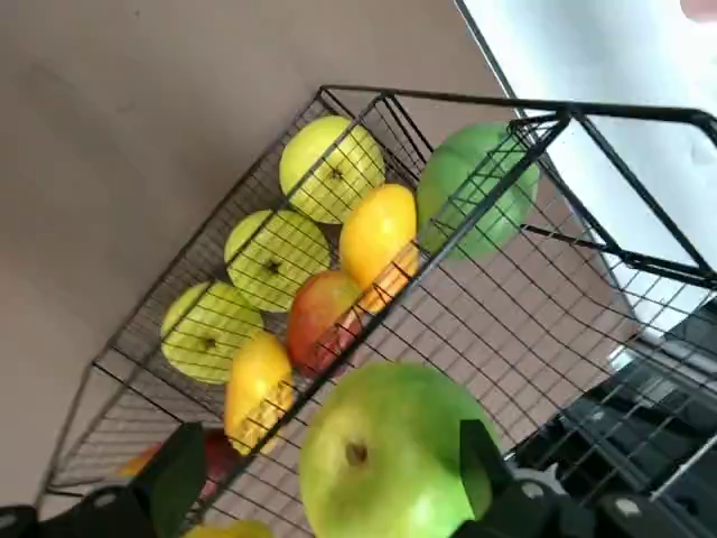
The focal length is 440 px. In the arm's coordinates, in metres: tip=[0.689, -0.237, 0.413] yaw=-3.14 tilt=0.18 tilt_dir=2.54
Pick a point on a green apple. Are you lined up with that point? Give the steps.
Green apple: pixel (385, 458)
Where the gripper would land: (322, 342)
Offset right in the picture ≈ 0.016 m
Offset up in the picture ≈ -0.010 m
Picture right, in the arm's axes = (cos(yaw), sin(yaw)) = (cos(-3.14), sin(-3.14)) = (-1.000, -0.002)
Picture up, in the arm's axes = (-sin(yaw), cos(yaw)) = (0.002, -1.000)
Move = offset right · picture right + offset up · picture up = 0.016 · (-1.000, -0.002) + (-0.010) · (0.002, -1.000) = (-0.016, 0.010) m
Goal = tip + move = (0.689, -0.237) + (-0.016, 0.010) = (0.673, -0.227) m
Distance to move = √((-0.016)² + 0.010²) = 0.019 m
Lined up (within 0.02 m)? 0.019 < 0.02, so yes
